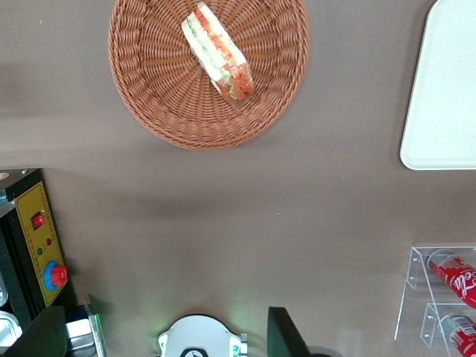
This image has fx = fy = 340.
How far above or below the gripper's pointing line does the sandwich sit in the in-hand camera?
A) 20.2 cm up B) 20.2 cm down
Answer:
A
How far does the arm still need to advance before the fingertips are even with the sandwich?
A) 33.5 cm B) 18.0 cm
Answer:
A
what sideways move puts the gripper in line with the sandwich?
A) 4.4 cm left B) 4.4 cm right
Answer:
B
